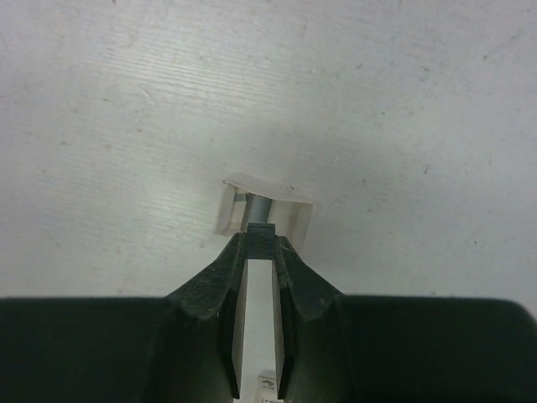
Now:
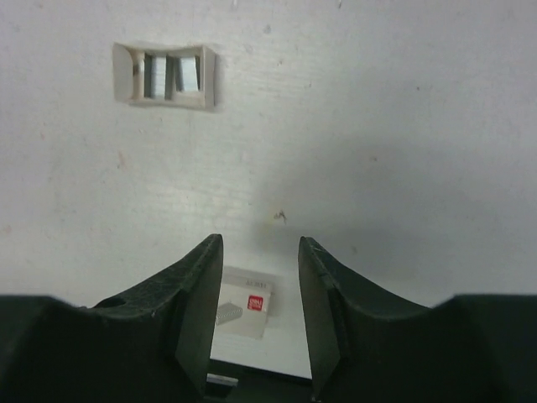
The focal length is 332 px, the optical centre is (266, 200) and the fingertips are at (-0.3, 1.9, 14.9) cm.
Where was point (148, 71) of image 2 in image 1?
[247, 206]
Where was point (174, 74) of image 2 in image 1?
[271, 210]
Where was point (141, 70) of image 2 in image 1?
[240, 203]
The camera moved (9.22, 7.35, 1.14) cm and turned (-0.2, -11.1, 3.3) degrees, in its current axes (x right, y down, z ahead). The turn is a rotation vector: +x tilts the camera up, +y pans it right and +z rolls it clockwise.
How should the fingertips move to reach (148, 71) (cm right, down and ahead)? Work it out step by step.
Match in image 1: (247, 206)
Lens distortion: small
Corrected for the turn = (247, 206) rotated by (0.2, 11.1, -3.3) degrees = (312, 204)
Disparity in x = 312 - 148 = 164 px
Pixels from centre = 312 - 266 = 46 px
Depth = (focal length * move right - pixels from centre * move ahead) / disparity = (332 * 9.22 - 46 * 1.14) / 164 = (3061.04 - 52.44) / 164 = 3008.6 / 164 = 18.3 cm
Right of the camera ≈ -6.7 cm
Down from the camera ≈ -7.2 cm
From the fingertips = (right, down, depth) - fingertips = (-6.7, -7.2, 18.3) - (-0.3, 1.9, 14.9) = (-6.4, -9.1, 3.4) cm
Between the fingers? no
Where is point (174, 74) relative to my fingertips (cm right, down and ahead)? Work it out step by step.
Match in image 1: (271, 210)
Lens distortion: small
Corrected for the turn = (271, 210) rotated by (0.2, 11.1, -3.3) degrees = (337, 207)
Disparity in x = 337 - 174 = 163 px
Pixels from centre = 337 - 266 = 71 px
Depth = (focal length * move right - pixels from centre * move ahead) / disparity = (332 * 9.22 - 71 * 1.14) / 163 = (3061.04 - 80.94) / 163 = 2980.1 / 163 = 18.3 cm
Right of the camera = (x - centre x) * depth / focal length = (174 - 266) * 18.3 / 332 = -5.1 cm
Down from the camera = (y - centre y) * depth / focal length = (74 - 200) * 18.3 / 332 = -6.9 cm
From the fingertips = (right, down, depth) - fingertips = (-5.1, -6.9, 18.3) - (-0.3, 1.9, 14.9) = (-4.8, -8.8, 3.4) cm
Between the fingers? no
